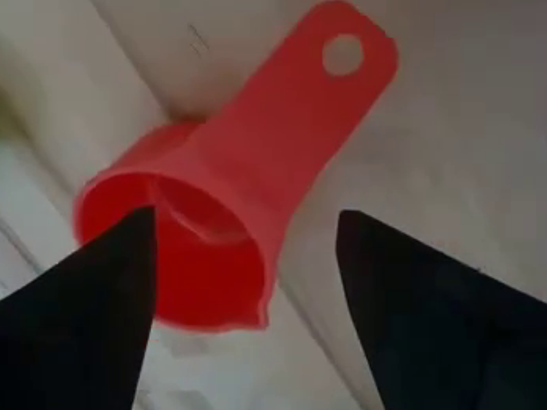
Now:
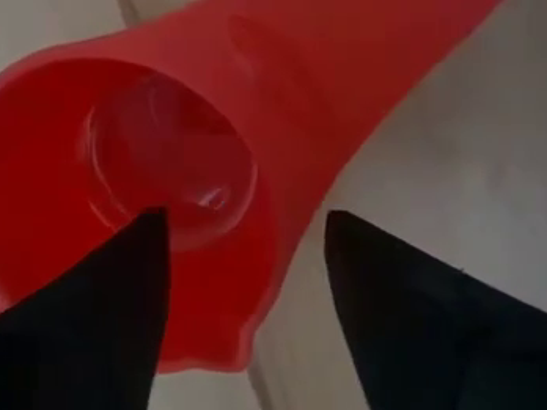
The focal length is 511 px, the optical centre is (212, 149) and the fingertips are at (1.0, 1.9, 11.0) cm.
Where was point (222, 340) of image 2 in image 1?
[247, 312]
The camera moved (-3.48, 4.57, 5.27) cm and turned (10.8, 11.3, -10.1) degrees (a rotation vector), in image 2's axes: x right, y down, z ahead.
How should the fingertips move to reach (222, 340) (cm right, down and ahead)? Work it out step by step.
Same point in image 1: (247, 312)
Lens distortion: small
With the camera's turn undone = (247, 312) rotated by (-10.8, -11.3, 10.1) degrees = (103, 424)
Shift in x = 103 - 222 = -119 px
Pixels from centre = 103 - 212 = -109 px
Depth = (focal length * move right - pixels from centre * move ahead) / shift = (511 * (-3.48) - (-109) * 5.27) / (-119) = (-1778.28 - (-574.43)) / (-119) = -1203.85 / (-119) = 10.1 cm
Right of the camera = (x - centre x) * depth / focal length = (222 - 212) * 10.1 / 511 = 0.2 cm
Down from the camera = (y - centre y) * depth / focal length = (340 - 149) * 10.1 / 511 = 3.8 cm
From the fingertips = (right, down, depth) - fingertips = (0.2, 3.8, 10.1) - (1.0, 1.9, 11.0) = (-0.8, 1.9, -0.9) cm
Between the fingers? maybe
